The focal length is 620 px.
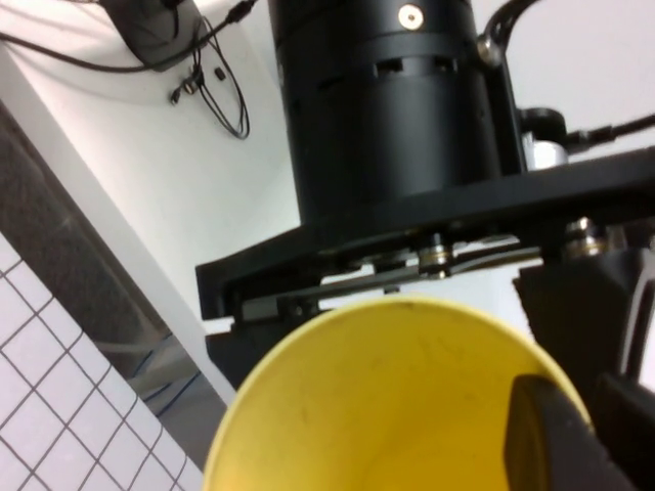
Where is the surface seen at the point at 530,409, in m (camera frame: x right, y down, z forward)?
(0.036, 0.027, 0.105)

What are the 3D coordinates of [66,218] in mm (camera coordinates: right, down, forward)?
(-549, -74, 1348)

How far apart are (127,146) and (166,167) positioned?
0.053m

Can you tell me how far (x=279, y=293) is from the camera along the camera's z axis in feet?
0.563

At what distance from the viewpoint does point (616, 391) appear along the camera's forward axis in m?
0.104

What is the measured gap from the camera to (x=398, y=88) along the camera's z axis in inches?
6.22

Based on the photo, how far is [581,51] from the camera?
78.8cm

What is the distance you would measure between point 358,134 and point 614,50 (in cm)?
75.0

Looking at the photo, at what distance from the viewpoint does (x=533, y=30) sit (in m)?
0.787

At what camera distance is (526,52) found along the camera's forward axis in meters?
0.800

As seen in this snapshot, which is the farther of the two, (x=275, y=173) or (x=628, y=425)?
(x=275, y=173)

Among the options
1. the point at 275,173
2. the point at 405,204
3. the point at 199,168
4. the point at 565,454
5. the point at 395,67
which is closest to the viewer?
the point at 565,454

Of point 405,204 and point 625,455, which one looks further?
point 405,204

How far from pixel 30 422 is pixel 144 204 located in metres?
0.201

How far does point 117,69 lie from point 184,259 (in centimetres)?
18.1

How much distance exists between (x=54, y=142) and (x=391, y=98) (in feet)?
1.318

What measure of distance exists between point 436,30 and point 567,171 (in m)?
0.059

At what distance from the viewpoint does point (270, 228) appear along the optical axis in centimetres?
76.3

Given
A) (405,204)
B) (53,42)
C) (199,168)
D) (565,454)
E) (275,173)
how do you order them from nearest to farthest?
(565,454), (405,204), (53,42), (199,168), (275,173)

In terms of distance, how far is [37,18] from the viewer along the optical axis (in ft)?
1.605

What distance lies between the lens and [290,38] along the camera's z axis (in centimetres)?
17.2

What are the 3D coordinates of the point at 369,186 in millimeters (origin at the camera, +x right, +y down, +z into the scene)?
(13, -17, 158)

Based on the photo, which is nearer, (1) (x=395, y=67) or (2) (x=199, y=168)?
(1) (x=395, y=67)
